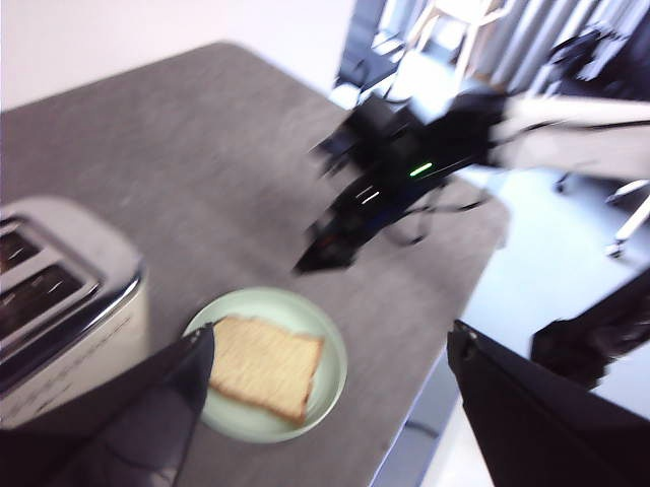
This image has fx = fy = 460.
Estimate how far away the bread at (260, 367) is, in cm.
57.8
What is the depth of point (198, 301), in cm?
61.6
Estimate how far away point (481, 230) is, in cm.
87.1
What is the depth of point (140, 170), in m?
0.748
